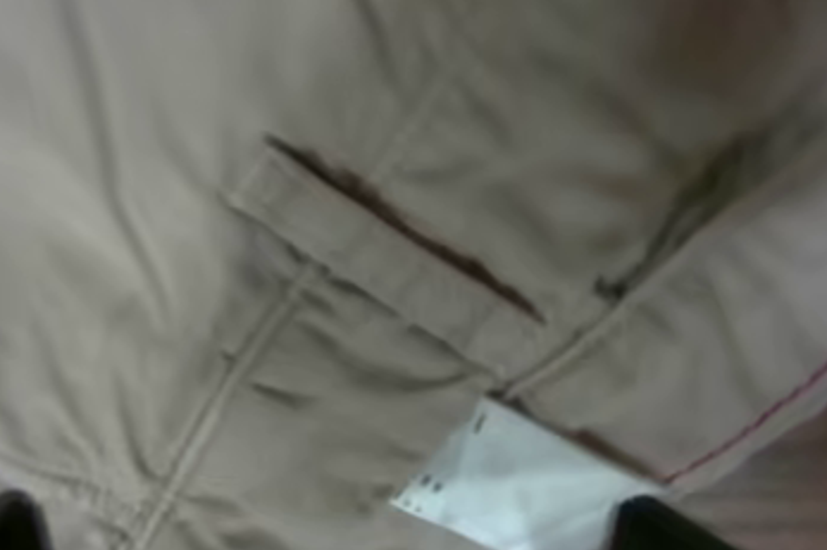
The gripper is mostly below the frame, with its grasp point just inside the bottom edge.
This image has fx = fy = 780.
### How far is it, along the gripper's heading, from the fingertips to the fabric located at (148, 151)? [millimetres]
74 millimeters

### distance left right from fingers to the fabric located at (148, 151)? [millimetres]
35 millimeters to the left

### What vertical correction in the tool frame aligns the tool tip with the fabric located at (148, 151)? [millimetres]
26 millimeters up

